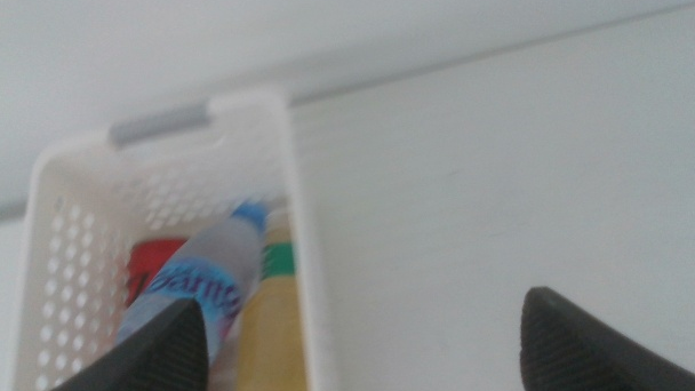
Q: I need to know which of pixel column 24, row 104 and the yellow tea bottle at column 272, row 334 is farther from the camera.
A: Pixel column 24, row 104.
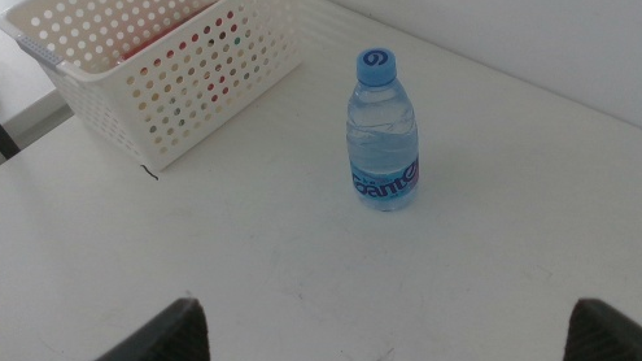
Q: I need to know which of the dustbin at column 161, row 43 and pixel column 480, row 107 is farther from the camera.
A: Pixel column 480, row 107.
